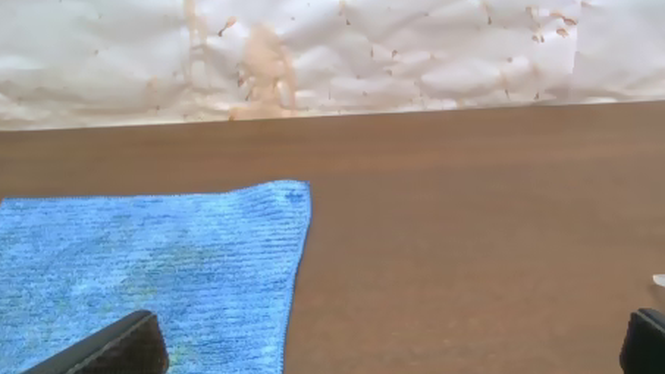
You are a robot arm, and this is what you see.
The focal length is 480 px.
Measured from the fingertips, the blue cloth at (74, 260) is 15.4 inches away.
